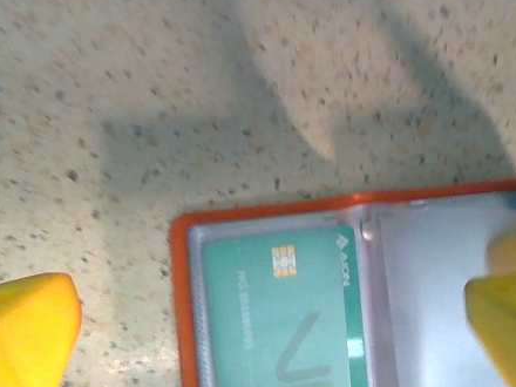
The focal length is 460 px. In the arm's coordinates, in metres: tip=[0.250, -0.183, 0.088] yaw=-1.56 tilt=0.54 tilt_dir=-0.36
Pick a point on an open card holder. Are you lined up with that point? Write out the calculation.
Open card holder: at (438, 287)
Going straight down, the gripper lands at: (261, 234)
Error right in the picture ≈ 0.067 m
Error up in the picture ≈ -0.023 m
Picture right, in the arm's axes = (cos(yaw), sin(yaw)) = (cos(-1.56), sin(-1.56)) = (0.011, -1.000)
Picture up, in the arm's axes = (-sin(yaw), cos(yaw)) = (1.000, 0.011)
Move = error right × picture right + error up × picture up = 0.067 × (0.011, -1.000) + (-0.023) × (1.000, 0.011) = (-0.022, -0.067) m
Target = tip + move = (0.250, -0.183) + (-0.022, -0.067) = (0.228, -0.250) m
Distance to move = √((-0.022)² + (-0.067)²) = 0.071 m
Lined up (within 0.02 m)? 0.071 ≥ 0.02, so no
